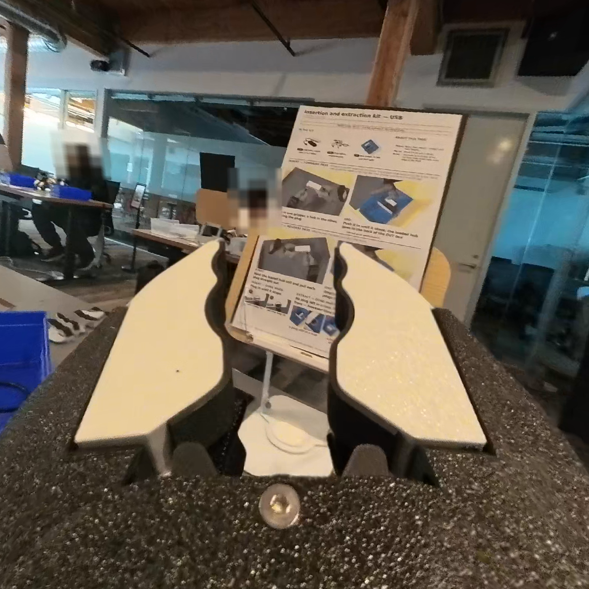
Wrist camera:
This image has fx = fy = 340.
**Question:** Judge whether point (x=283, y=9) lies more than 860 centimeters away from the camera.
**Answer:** nope

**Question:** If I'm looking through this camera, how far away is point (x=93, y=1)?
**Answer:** Roughly 433.5 centimeters from the viewpoint.

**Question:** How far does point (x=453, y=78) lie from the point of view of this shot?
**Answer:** The camera is 327.8 centimeters from point (x=453, y=78).

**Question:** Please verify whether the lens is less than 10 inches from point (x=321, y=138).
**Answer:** nope

